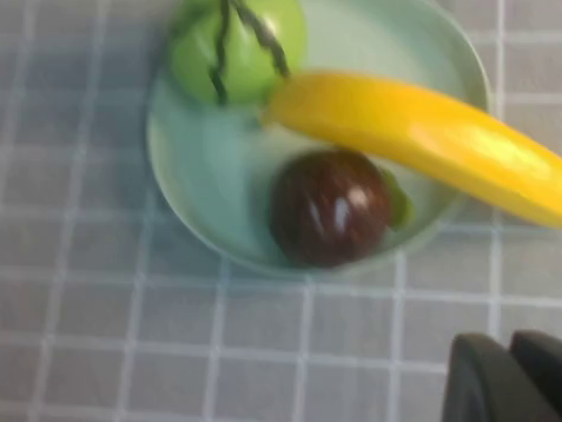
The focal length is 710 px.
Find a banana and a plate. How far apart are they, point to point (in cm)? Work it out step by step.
Banana: at (431, 143), depth ≈ 33.2 cm
Plate: at (203, 175), depth ≈ 41.6 cm
Offset in the image plane ≈ 10.9 cm
Depth offset = 41.6 - 33.2 = 8.4 cm
Distance = √(offset in the image plane² + depth offset²) = √(10.9² + 8.4²) = 13.8 cm
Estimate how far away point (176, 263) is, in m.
0.41
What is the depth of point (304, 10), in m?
0.43
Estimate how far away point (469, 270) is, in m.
0.39
